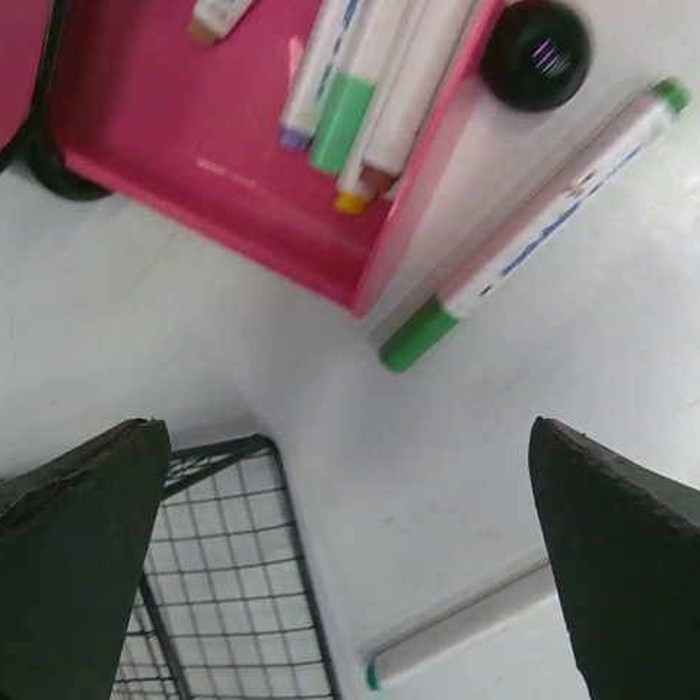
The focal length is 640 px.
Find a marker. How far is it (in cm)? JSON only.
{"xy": [534, 219], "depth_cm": 19.5}
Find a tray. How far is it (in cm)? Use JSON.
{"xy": [206, 146], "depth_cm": 22.4}
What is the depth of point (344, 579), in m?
0.26
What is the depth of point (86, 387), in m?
0.28
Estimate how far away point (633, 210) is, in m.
0.20
